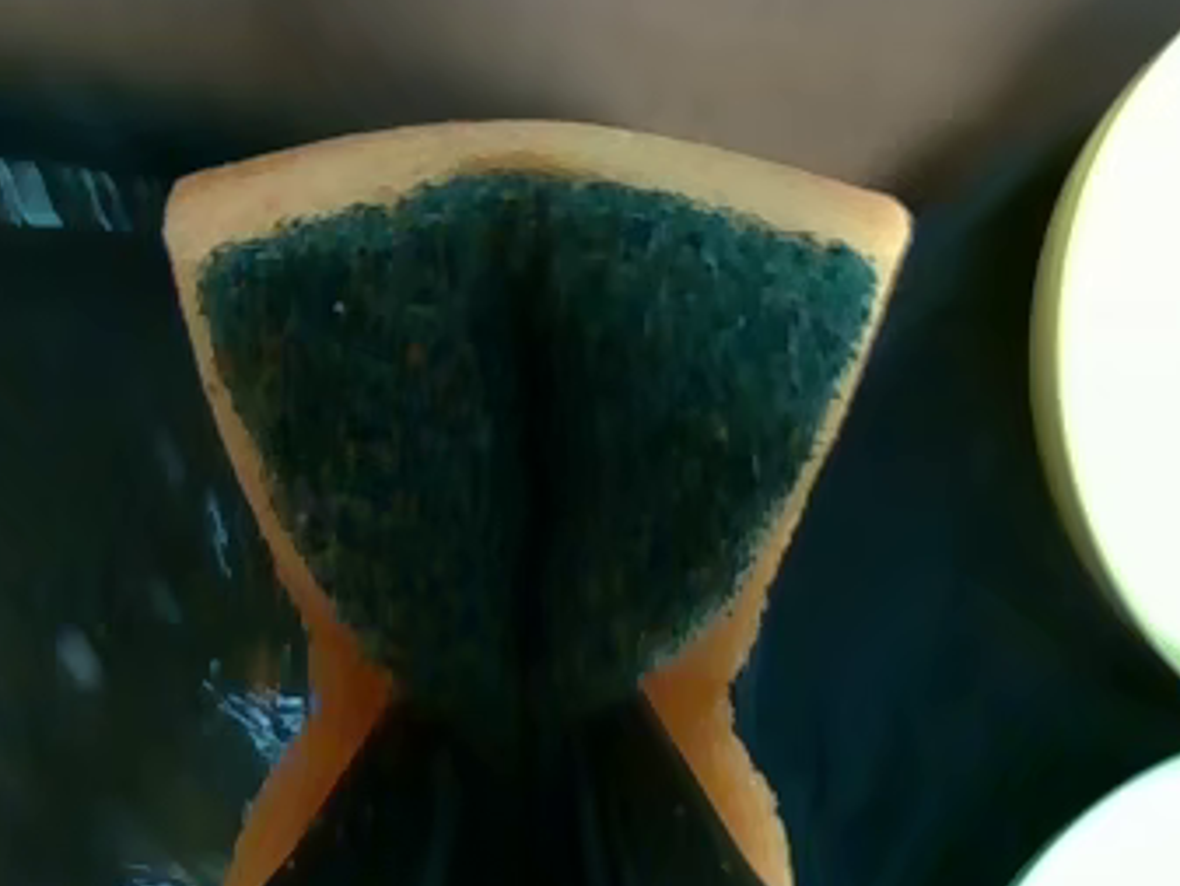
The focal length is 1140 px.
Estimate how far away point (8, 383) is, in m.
0.205
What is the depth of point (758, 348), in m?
0.080
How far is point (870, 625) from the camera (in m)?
0.245
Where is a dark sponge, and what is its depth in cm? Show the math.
Location: (540, 351)
Edges: (279, 510), (855, 349)
Apparent span = √((855 − 279)² + (510 − 349)²) = 598 px
True span ≈ 4.2 cm
Distance from the camera = focal length × true span / apparent span = 1140 × 4.2 / 598 = 8.0 cm
